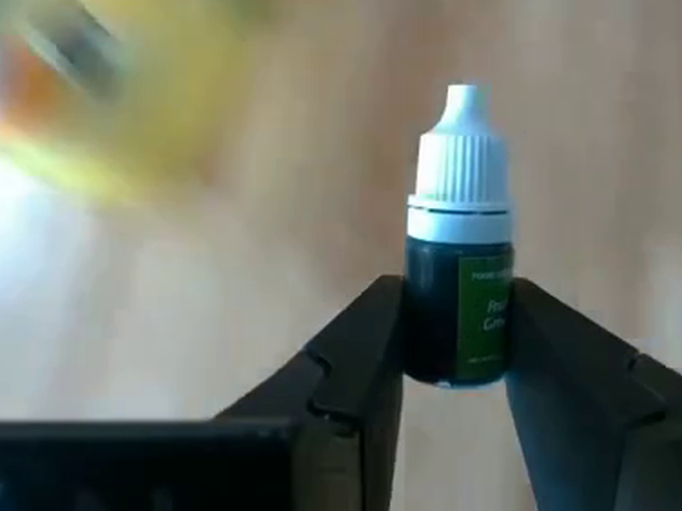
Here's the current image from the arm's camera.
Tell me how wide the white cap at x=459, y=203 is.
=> 1.4 cm
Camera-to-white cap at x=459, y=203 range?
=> 9.3 cm
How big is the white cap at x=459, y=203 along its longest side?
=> 2.6 cm
